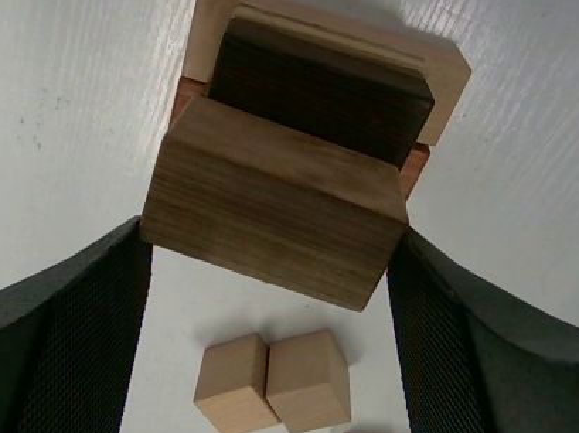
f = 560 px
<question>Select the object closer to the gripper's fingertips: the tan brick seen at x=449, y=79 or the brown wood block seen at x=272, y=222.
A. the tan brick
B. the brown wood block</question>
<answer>B.</answer>
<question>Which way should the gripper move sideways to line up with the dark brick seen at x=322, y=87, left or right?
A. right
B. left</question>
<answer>A.</answer>
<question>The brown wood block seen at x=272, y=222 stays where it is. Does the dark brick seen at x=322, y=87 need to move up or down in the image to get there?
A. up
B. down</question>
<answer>B.</answer>
